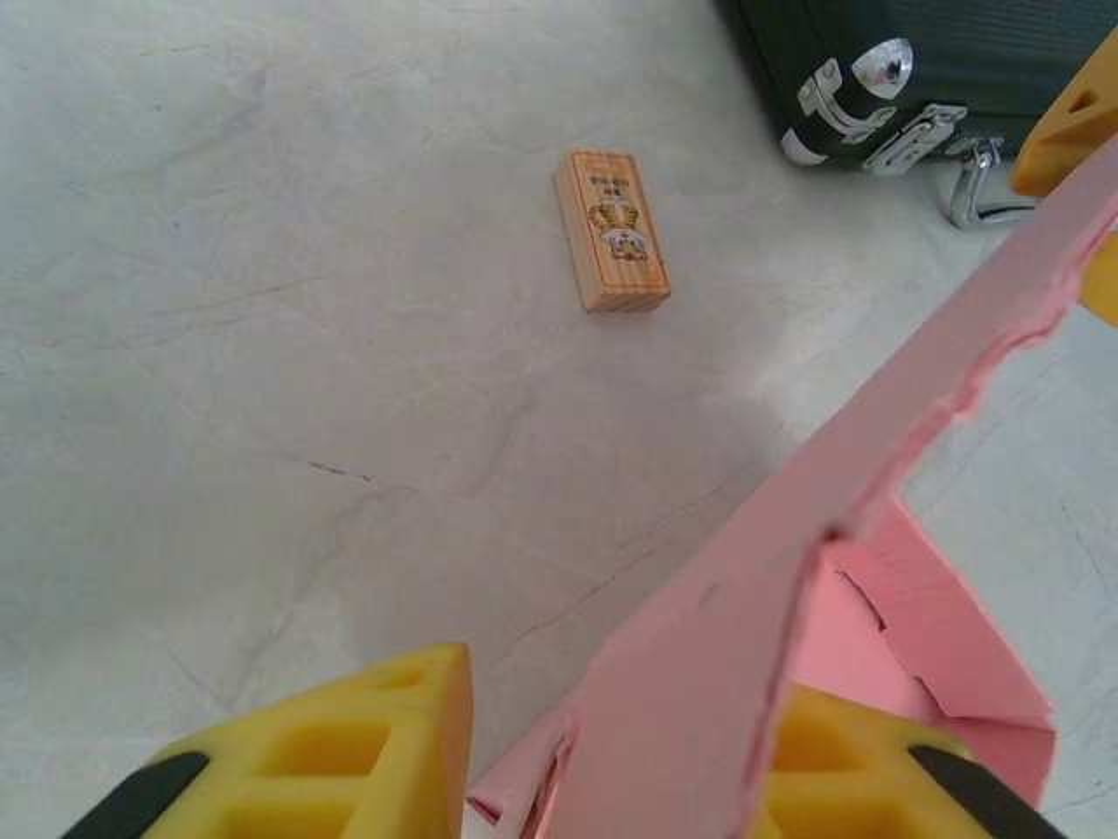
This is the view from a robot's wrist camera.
- narrower than 7 centimetres, the small wooden block? Answer in JSON.
- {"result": true}
- Next: overall length of the small wooden block. Answer in centimeters. Answer in JSON.
- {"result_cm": 6}
- depth from camera for the small wooden block
Answer in centimeters. Answer in JSON.
- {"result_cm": 24}
